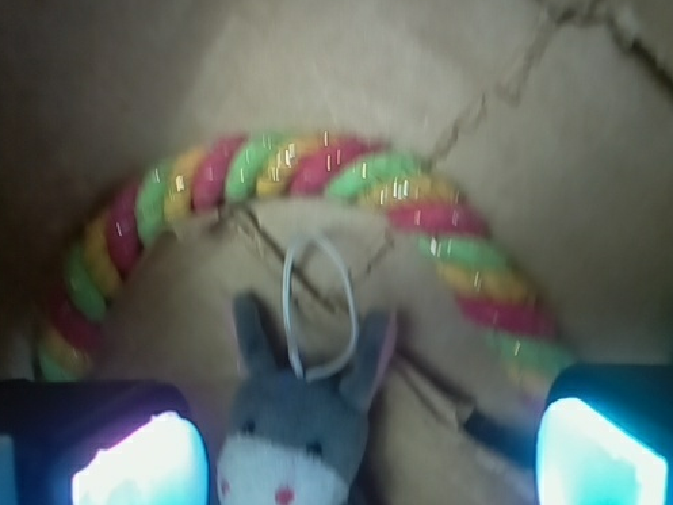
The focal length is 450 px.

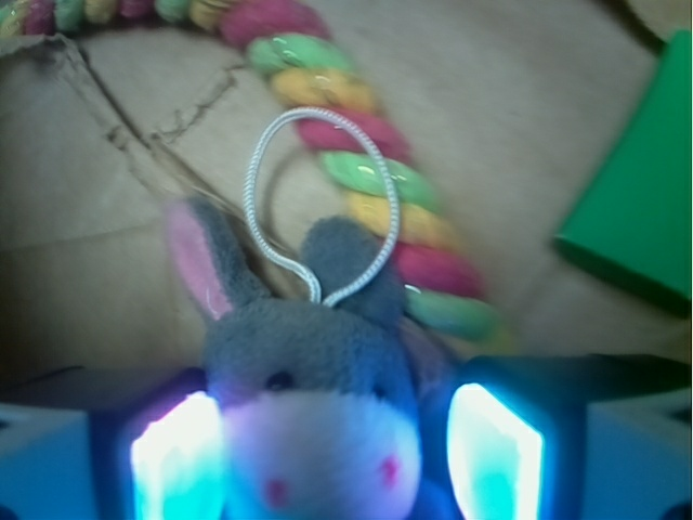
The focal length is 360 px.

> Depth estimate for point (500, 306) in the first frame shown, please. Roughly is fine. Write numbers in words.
eleven centimetres
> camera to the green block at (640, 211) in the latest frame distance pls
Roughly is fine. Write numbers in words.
six centimetres
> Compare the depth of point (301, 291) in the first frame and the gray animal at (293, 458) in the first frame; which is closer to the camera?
the gray animal at (293, 458) in the first frame
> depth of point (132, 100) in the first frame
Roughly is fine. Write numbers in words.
thirteen centimetres
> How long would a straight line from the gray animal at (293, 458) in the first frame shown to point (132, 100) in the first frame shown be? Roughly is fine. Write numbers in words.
eleven centimetres
